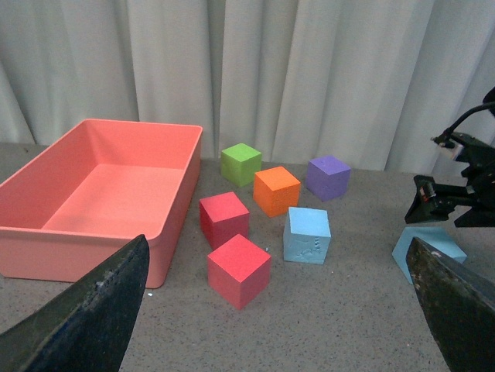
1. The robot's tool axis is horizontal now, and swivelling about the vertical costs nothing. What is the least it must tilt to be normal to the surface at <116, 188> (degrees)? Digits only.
89
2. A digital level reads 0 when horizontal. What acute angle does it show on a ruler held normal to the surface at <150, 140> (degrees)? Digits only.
1
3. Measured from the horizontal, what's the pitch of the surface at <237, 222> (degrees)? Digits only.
88
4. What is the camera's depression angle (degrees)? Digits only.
33
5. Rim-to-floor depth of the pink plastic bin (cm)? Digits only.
9.9
